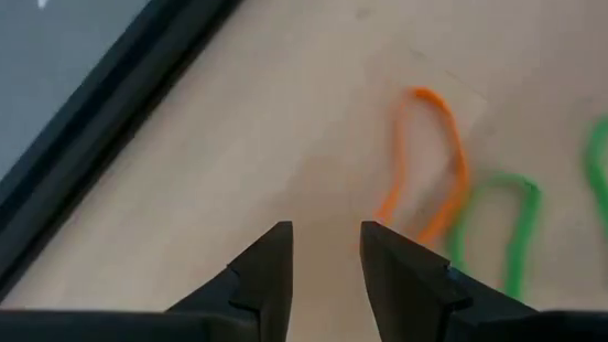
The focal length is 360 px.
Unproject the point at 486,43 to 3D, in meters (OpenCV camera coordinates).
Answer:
(0.077, -0.054, 0.154)

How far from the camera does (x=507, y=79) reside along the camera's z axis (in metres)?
0.152

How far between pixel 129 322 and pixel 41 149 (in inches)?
5.47

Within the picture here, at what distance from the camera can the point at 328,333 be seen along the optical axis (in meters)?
0.140

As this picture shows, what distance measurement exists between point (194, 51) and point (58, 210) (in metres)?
0.088

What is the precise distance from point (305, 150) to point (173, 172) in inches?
2.21

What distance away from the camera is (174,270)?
0.471 ft

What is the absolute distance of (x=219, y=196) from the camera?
14.7cm

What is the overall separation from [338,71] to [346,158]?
0.037m

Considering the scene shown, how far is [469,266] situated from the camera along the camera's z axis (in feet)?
0.468

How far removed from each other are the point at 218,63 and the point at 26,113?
85 millimetres

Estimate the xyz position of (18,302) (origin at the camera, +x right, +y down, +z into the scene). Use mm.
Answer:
(-119, 55, 143)

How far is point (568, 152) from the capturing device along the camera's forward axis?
14.8 cm

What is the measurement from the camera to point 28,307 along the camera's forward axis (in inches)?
5.61

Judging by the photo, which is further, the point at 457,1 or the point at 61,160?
the point at 457,1

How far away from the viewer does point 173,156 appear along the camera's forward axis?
0.490 feet

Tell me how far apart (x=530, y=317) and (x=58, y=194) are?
0.519ft

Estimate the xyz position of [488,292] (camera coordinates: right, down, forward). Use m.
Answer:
(0.033, 0.022, 0.064)

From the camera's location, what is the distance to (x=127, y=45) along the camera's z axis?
14.4 centimetres
